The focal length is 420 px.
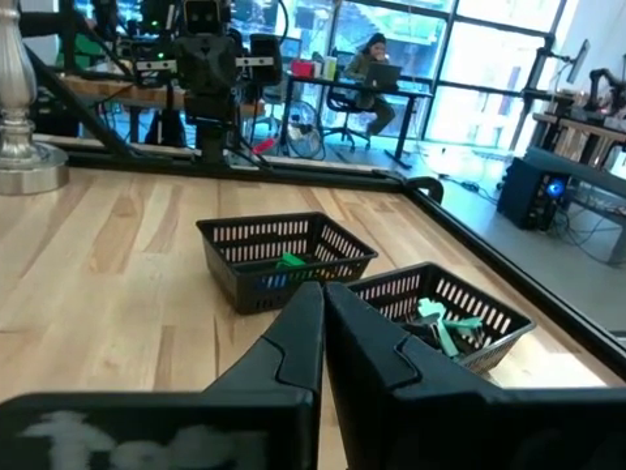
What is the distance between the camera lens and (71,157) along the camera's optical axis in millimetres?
665

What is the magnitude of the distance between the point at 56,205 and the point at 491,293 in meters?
0.55

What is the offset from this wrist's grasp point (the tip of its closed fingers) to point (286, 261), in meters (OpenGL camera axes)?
(-0.033, -0.009, -0.335)

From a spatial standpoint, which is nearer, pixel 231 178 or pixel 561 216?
pixel 231 178

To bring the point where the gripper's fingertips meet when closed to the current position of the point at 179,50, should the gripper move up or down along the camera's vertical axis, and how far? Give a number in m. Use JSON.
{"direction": "up", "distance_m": 0.238}

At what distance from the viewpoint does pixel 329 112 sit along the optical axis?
3938 millimetres

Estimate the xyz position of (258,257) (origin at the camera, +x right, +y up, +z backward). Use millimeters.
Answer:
(-61, -25, -473)

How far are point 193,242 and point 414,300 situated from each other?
0.26 m

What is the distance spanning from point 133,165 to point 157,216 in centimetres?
19.0

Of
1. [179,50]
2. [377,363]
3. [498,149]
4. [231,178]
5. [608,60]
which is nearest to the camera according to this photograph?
[377,363]

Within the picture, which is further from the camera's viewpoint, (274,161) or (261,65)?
(274,161)

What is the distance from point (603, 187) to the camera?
3099mm

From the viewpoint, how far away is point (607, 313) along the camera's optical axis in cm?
234.0

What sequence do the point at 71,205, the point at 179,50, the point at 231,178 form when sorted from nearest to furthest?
the point at 179,50, the point at 71,205, the point at 231,178

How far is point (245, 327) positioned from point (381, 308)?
0.406 ft

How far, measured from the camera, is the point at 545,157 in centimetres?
335.2

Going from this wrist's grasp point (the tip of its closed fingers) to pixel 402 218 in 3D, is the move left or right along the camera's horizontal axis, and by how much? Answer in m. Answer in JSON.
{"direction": "right", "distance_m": 0.139}

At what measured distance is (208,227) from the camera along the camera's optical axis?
431mm

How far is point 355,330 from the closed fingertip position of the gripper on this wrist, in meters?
0.03

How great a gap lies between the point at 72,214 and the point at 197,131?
261 mm

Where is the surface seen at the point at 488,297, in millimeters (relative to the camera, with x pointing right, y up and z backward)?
(155, -55, -385)

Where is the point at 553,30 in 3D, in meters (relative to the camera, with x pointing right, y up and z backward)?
(2.151, 1.829, -3.885)

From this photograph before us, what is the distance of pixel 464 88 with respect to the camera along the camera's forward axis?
13.367 feet

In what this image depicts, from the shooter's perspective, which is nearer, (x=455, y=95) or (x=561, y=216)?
(x=561, y=216)

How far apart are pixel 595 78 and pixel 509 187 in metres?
0.98

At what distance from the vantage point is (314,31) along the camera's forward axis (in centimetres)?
373.3

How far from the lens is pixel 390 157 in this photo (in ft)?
13.45
